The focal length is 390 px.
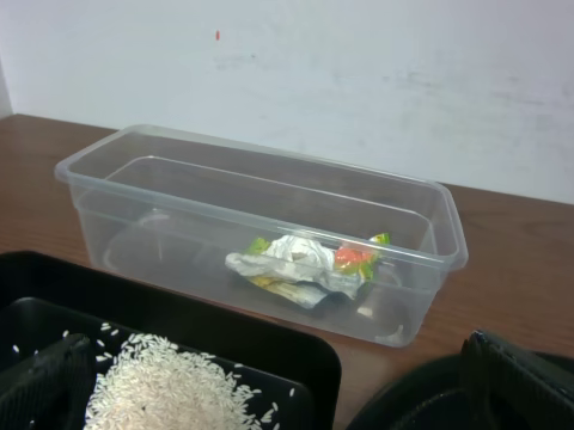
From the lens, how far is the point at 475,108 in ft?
1.83

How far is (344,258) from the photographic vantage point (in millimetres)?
280

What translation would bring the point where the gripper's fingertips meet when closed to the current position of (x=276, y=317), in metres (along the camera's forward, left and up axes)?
(0.236, 0.007, -0.053)

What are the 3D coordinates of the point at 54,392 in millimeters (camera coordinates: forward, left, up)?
(78, 47, -36)

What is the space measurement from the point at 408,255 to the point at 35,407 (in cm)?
22.9

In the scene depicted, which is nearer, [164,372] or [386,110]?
[164,372]

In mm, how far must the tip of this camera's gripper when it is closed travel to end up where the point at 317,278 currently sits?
206

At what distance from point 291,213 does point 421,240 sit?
0.14m

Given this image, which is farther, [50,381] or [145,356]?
[145,356]

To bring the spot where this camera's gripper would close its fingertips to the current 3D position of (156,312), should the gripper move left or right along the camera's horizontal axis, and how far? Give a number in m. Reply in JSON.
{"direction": "left", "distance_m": 0.097}

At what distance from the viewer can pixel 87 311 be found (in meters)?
0.31

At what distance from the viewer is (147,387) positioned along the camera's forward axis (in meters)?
0.26

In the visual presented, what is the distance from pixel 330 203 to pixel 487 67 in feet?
1.08

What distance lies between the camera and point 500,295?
0.40m

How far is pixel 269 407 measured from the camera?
26.1 cm

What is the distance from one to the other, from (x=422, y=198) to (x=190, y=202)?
0.21 metres

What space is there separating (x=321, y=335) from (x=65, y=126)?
0.57 metres

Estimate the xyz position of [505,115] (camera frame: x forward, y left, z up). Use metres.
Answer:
(0.558, -0.313, 0.143)

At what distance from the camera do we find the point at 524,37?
0.51 m

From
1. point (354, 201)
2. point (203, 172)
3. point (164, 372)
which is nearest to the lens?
point (164, 372)

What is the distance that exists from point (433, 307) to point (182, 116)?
47.1 cm

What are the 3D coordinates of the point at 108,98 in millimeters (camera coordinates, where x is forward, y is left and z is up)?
(640, 297, 194)

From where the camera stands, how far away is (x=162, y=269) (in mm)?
332

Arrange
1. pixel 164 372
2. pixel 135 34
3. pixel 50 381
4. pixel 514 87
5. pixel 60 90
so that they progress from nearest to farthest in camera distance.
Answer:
pixel 50 381
pixel 164 372
pixel 514 87
pixel 135 34
pixel 60 90

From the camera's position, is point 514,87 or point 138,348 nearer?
point 138,348

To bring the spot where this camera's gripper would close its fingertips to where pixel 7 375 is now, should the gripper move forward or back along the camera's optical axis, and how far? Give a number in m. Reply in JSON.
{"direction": "back", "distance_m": 0.026}

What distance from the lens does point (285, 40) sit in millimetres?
544
